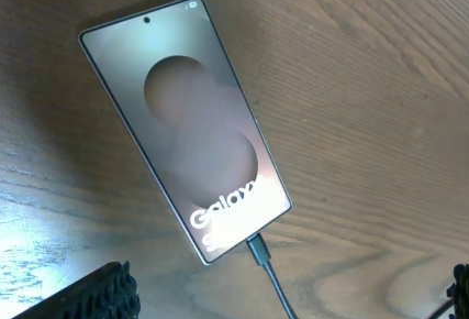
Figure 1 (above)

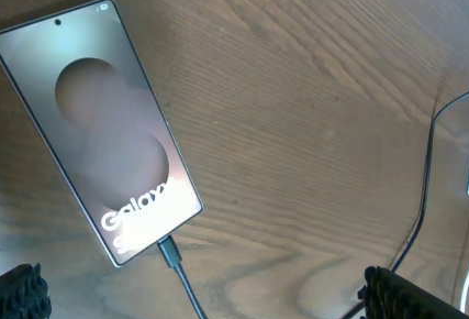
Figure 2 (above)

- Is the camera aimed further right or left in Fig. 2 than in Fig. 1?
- right
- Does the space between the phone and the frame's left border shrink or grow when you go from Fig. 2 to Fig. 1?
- grow
